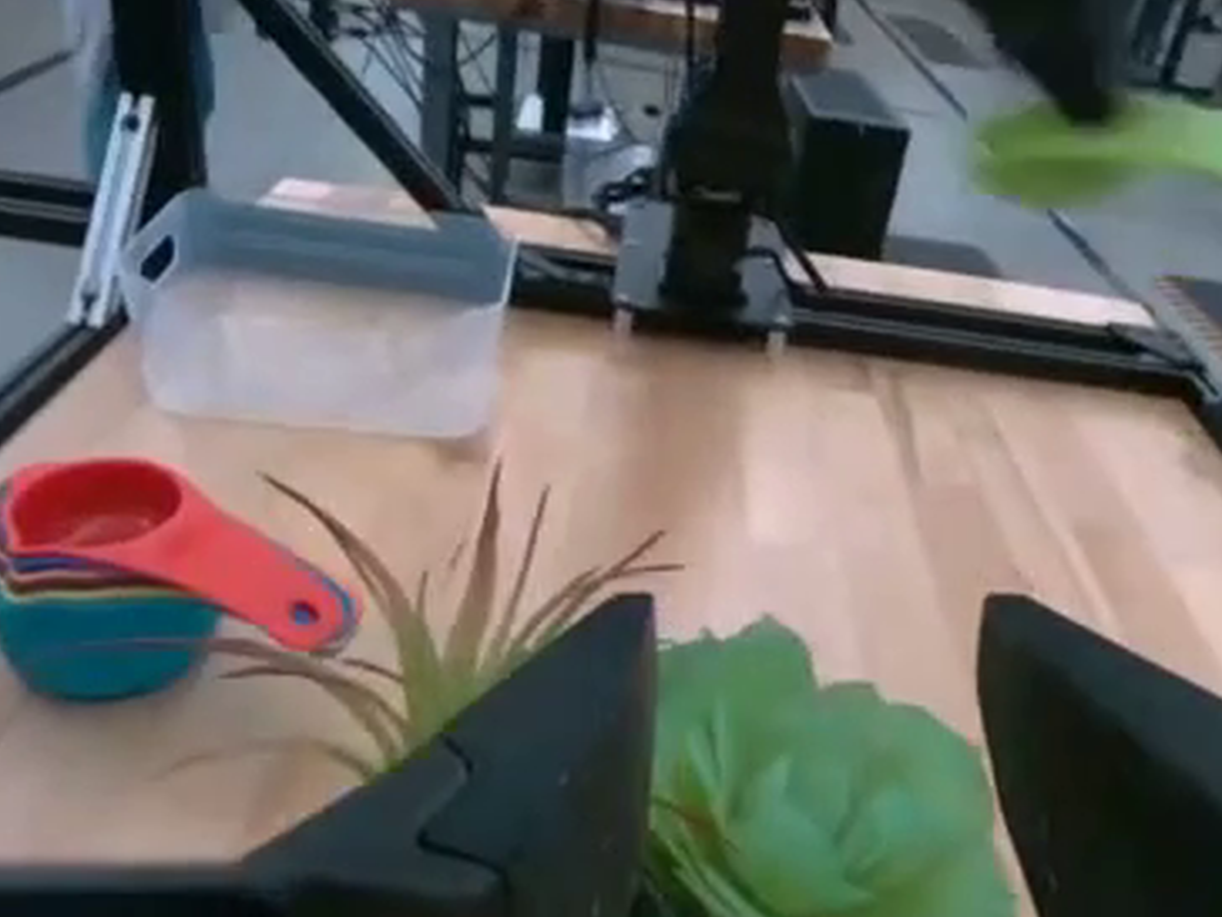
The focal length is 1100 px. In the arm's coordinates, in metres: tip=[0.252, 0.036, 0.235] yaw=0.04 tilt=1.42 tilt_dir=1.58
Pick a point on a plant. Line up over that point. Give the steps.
Plant: pixel (827, 864)
Spot straight below the gripper: below the image
Error right in the image: about 0.022 m
Error up in the image: about 0.056 m
Image right, in the arm's axes = (cos(yaw), sin(yaw)) = (cos(0.04), sin(0.04)) = (0.999, 0.040)
Image up, in the arm's axes = (-sin(yaw), cos(yaw)) = (-0.040, 0.999)
Move = error right * image right + error up * image up = 0.022 * (0.999, 0.040) + 0.056 * (-0.040, 0.999) = (0.020, 0.057) m
Target = tip + move = (0.252, 0.036) + (0.020, 0.057) = (0.272, 0.093) m
Distance to move = sqrt(0.020^2 + 0.057^2) = 0.060 m
Already lined up (within 0.02 m)? 0.060 >= 0.02, so no
